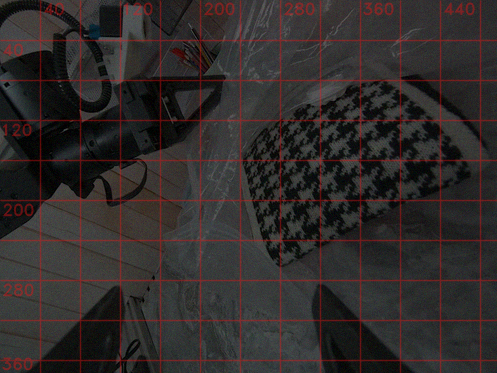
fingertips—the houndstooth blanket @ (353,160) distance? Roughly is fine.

approximately 18 cm

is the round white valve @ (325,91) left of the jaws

no

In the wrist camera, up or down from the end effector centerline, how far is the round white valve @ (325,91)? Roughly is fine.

up: 4 cm

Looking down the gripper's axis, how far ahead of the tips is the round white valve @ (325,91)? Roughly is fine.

approximately 21 cm

